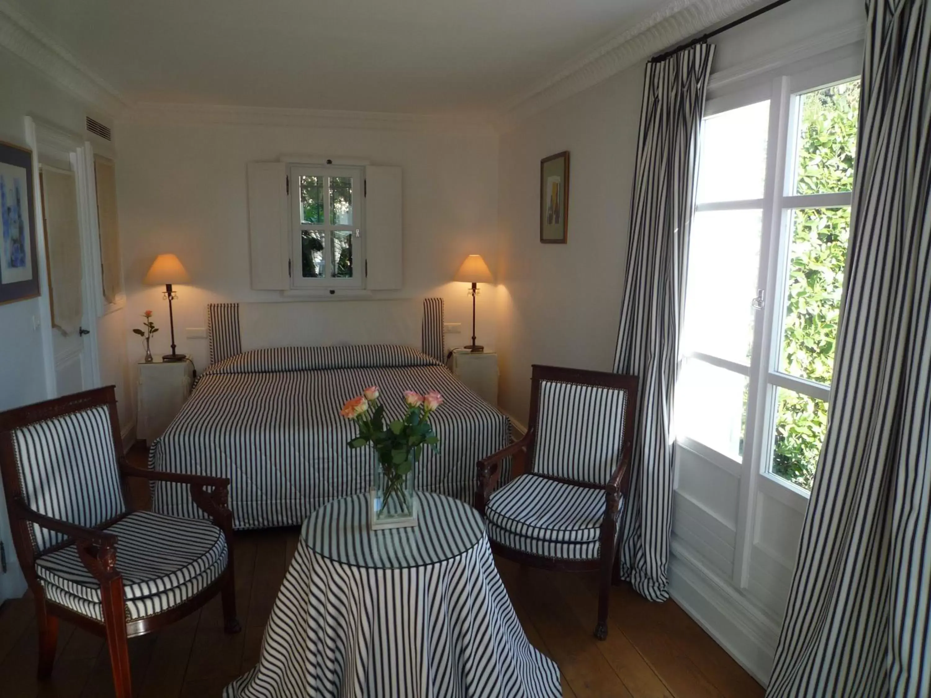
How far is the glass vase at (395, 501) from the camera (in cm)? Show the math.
Edges: (379, 463), (379, 530)
True span ≈ 21.8 cm
Span in the image = 530 − 463 = 67 px
Focal length ≈ 680 px
Depth = focal length × true span / span in the image = 680 × 21.8 / 67 = 221.3 cm
